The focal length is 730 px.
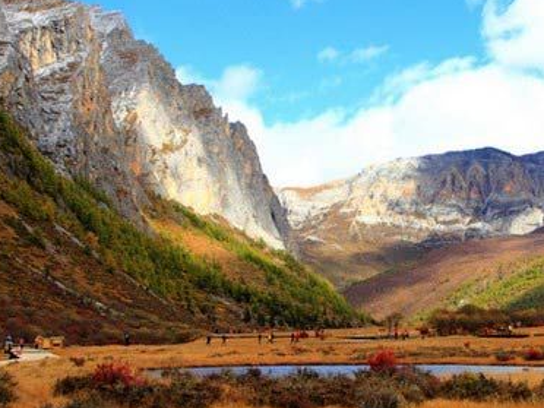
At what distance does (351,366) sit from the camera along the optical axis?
5027cm

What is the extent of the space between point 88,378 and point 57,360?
15745 millimetres

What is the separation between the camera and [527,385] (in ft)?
97.4

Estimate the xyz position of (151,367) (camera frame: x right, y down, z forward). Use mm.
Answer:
(-7631, 10652, 47343)

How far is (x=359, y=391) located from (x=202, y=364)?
24335mm

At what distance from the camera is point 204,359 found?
54541mm

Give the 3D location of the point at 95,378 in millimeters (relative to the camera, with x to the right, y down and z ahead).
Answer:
(-6921, 6998, 29452)

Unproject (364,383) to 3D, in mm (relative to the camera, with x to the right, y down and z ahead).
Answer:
(3953, 7601, 30002)

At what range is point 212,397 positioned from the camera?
94.8ft

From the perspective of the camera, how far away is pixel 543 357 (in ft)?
159

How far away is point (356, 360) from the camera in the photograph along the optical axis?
52.9m

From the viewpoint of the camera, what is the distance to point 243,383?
32.7 metres

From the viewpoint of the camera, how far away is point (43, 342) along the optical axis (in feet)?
205

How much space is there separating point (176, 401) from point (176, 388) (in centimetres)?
153

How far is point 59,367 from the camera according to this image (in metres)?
38.8
